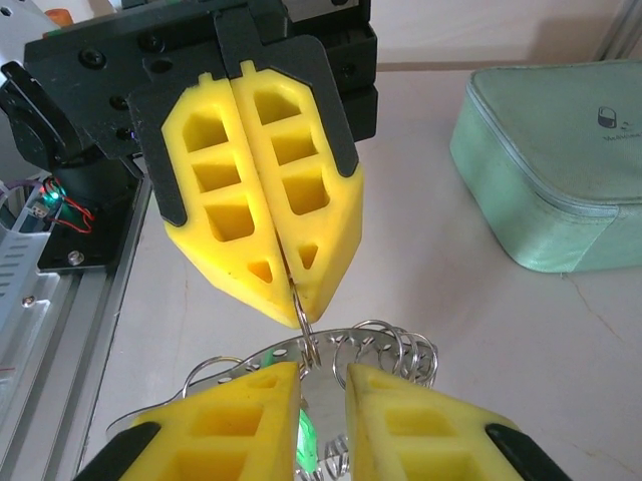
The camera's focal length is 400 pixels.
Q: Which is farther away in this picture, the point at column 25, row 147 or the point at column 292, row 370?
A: The point at column 25, row 147
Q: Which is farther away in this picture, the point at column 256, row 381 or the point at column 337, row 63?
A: The point at column 337, row 63
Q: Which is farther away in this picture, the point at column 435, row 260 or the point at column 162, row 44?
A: The point at column 435, row 260
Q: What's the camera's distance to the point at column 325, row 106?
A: 10.0 centimeters
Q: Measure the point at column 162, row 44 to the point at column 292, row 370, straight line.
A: 9.4 centimeters
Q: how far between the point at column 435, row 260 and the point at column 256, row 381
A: 32.4 centimeters
